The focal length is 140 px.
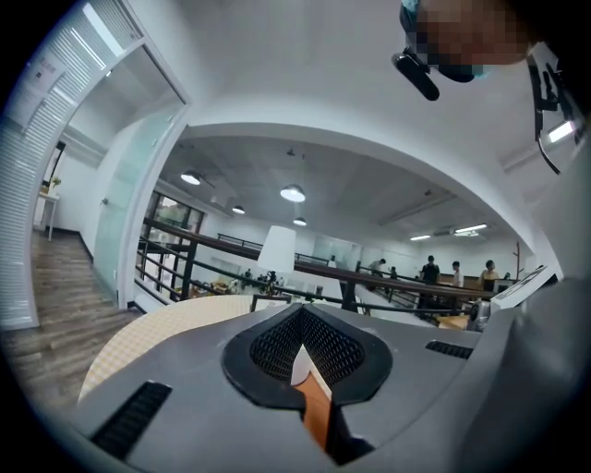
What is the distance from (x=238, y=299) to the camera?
0.60 meters

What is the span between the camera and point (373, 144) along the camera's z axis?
105.5cm

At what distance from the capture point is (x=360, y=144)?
3.626 ft

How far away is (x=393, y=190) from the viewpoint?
3498mm

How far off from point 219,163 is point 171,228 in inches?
143.29

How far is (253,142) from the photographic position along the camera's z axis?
277.7cm

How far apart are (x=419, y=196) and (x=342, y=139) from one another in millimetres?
3867

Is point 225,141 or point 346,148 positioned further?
point 225,141

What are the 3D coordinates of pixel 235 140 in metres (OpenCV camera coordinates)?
(-1.481, -2.214, 2.744)

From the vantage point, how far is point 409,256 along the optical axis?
5720mm

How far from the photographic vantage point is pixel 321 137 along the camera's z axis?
45.07 inches

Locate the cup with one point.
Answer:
[300, 361]

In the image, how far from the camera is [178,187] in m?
3.41

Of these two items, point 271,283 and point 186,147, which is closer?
point 271,283

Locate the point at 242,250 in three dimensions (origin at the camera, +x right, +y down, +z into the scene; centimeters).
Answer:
(-42.6, 11.7, 100.1)

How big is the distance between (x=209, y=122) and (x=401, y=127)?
2.05m

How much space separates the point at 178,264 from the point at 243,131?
226.12 inches
